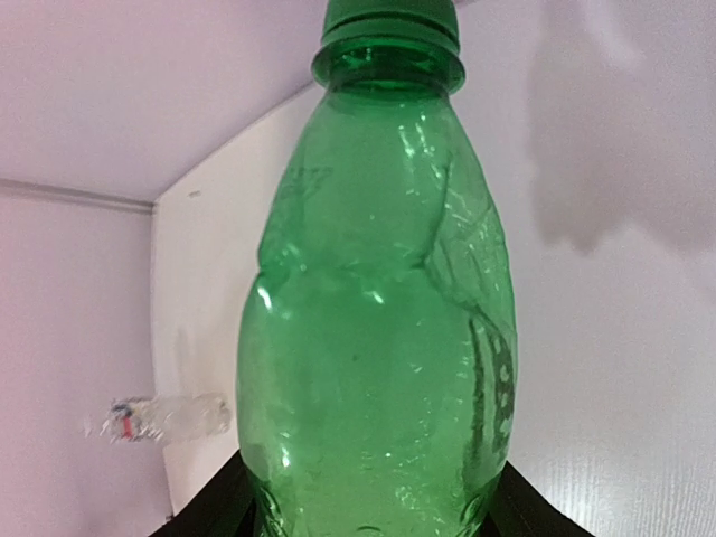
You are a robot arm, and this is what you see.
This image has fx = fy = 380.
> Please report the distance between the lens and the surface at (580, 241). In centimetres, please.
21.6 cm.
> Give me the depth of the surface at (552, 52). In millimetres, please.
228 mm.
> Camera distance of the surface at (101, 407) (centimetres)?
63.3 cm.
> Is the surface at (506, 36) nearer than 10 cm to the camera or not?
No.
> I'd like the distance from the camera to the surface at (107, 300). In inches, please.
27.2 in.
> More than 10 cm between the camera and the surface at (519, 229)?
Yes.
